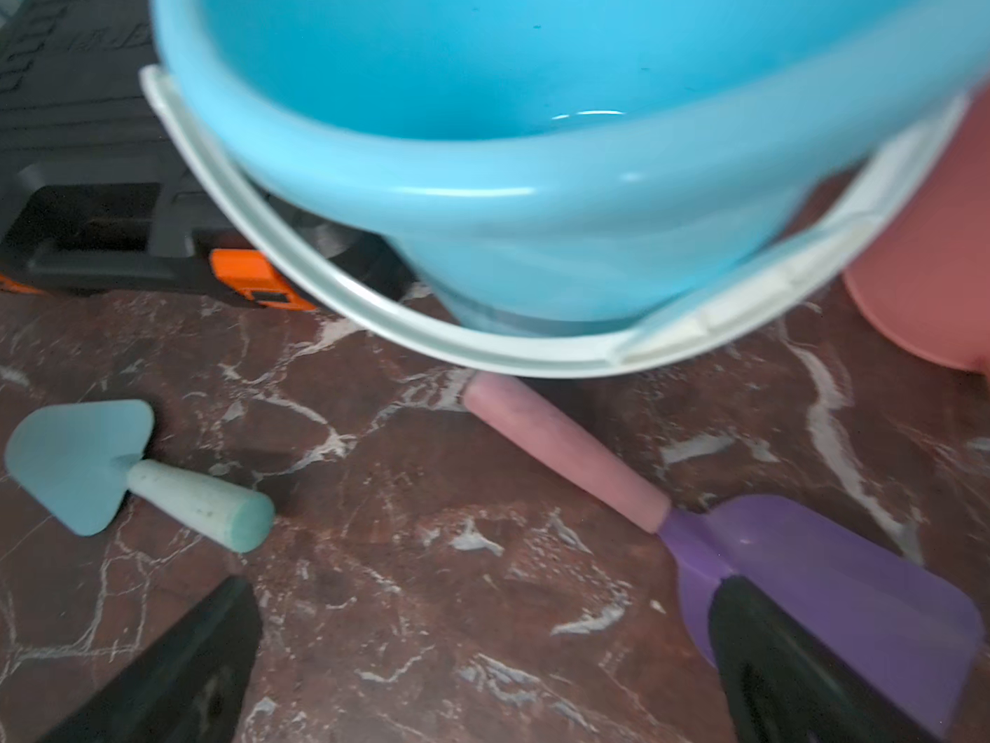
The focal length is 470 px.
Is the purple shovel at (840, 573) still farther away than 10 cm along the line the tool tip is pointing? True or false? false
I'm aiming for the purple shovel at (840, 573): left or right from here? right
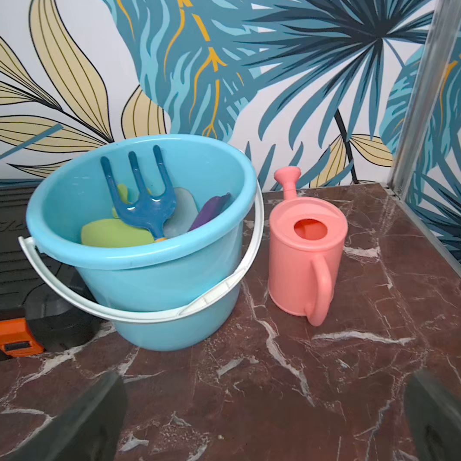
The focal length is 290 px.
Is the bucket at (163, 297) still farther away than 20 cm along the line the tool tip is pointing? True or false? false
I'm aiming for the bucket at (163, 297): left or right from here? left
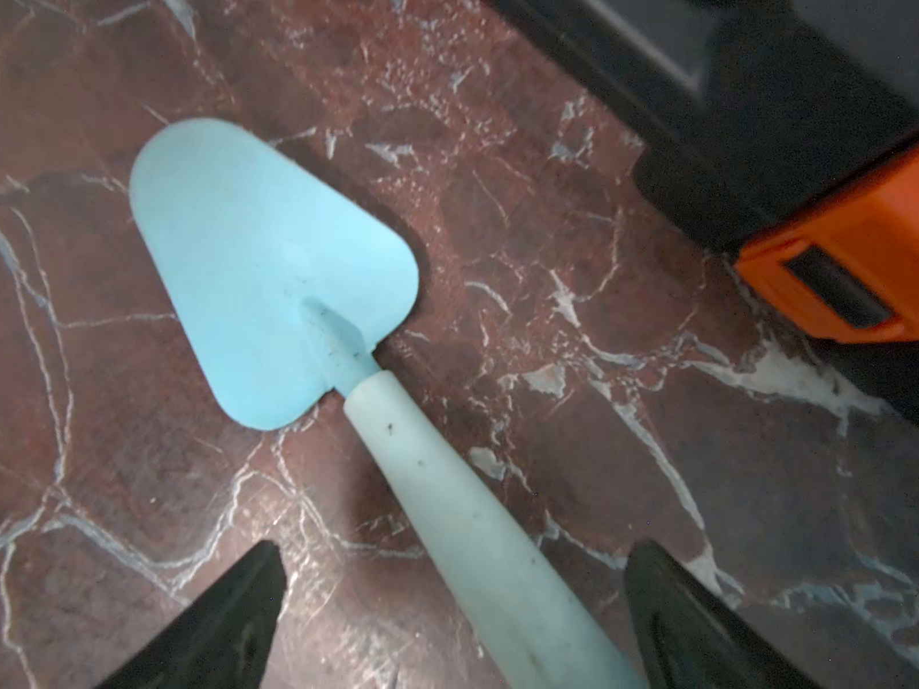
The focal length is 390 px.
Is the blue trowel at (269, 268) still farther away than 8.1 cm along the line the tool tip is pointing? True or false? false
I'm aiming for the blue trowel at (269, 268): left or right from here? left
